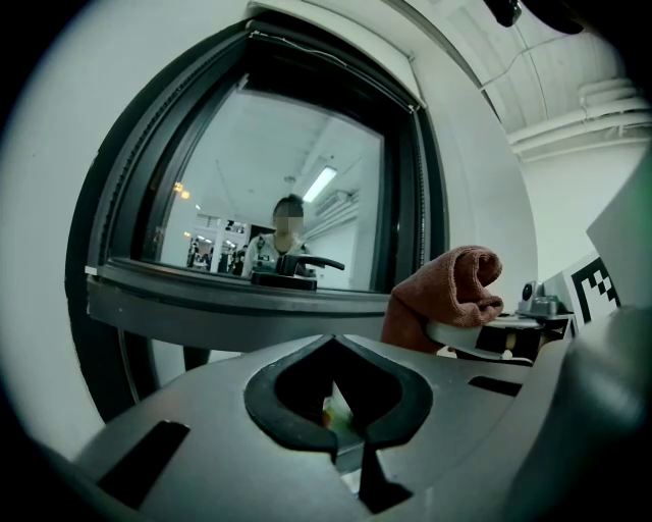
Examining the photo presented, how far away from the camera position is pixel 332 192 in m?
3.051

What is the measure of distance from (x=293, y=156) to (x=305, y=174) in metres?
0.350

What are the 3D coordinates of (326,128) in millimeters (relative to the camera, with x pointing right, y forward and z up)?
(-30, 1447, 1499)

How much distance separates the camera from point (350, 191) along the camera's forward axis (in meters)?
2.922

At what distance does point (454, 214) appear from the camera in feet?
1.189

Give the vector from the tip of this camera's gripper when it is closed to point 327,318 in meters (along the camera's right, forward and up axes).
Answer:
(-0.011, 0.161, -0.054)

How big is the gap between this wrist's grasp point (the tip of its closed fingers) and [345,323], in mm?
190

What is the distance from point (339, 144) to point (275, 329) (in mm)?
2321

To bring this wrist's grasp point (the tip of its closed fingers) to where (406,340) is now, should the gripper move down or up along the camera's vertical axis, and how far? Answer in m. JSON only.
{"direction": "down", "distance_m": 0.023}

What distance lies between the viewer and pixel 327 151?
1.968 meters

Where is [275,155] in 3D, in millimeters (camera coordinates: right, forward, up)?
(-868, 2144, 1697)

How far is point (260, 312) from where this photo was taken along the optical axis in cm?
22.3

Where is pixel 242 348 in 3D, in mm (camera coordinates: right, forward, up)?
(-136, 205, -140)

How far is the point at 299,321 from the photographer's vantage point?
0.249m

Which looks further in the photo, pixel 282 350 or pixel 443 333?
pixel 443 333

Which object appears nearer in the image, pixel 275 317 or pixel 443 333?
pixel 443 333

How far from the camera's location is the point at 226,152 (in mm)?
2008

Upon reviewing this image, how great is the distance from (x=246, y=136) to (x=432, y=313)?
2.776m

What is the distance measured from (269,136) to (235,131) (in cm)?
51.3

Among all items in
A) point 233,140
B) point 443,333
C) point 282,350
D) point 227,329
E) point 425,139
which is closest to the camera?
point 282,350

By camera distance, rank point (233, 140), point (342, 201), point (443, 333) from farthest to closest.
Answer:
1. point (342, 201)
2. point (233, 140)
3. point (443, 333)

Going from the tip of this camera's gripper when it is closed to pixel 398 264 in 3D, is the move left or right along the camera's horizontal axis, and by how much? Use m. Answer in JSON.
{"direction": "right", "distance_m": 0.202}

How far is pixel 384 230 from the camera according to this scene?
523 millimetres

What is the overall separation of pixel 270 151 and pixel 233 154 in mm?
711

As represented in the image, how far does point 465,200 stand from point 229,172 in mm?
3659

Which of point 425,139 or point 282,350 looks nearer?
point 282,350

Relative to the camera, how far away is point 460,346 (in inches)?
3.70
